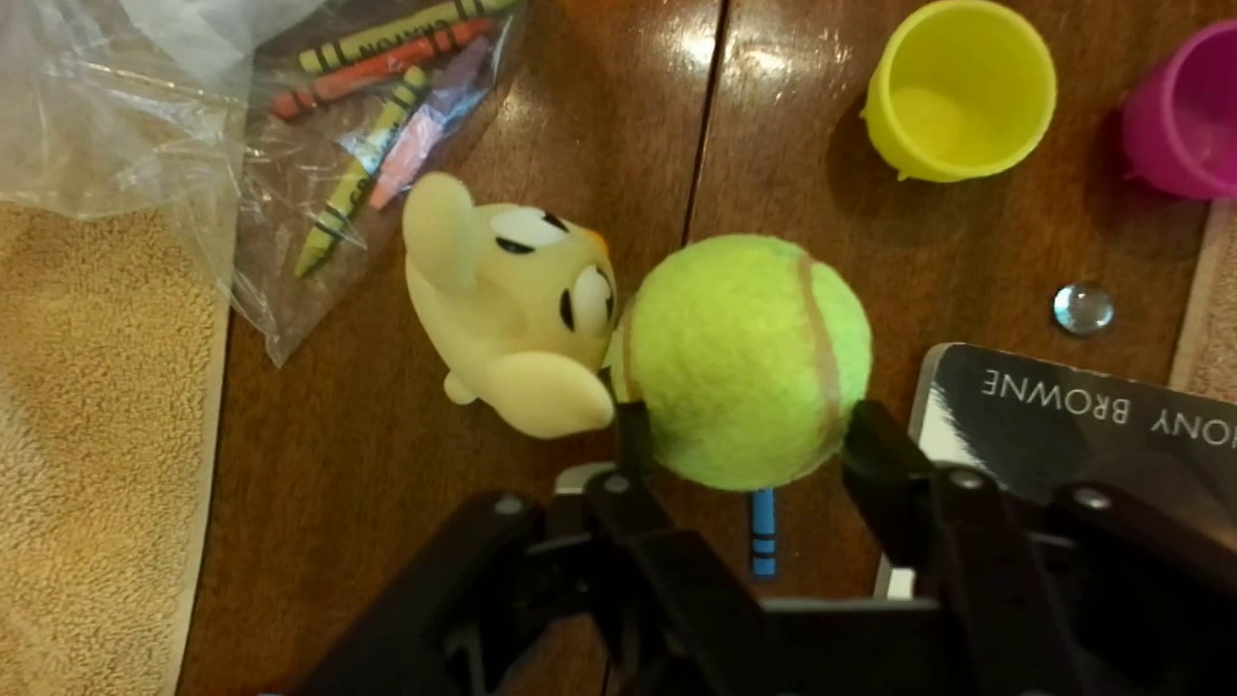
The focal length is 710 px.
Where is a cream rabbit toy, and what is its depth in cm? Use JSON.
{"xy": [508, 272], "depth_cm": 16.2}
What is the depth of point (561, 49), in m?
0.26
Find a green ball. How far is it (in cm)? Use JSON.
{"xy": [740, 346], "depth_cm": 14.6}
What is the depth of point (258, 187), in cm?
24.4
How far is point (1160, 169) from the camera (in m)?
0.24
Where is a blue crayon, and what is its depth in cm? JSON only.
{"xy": [762, 571], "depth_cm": 25.6}
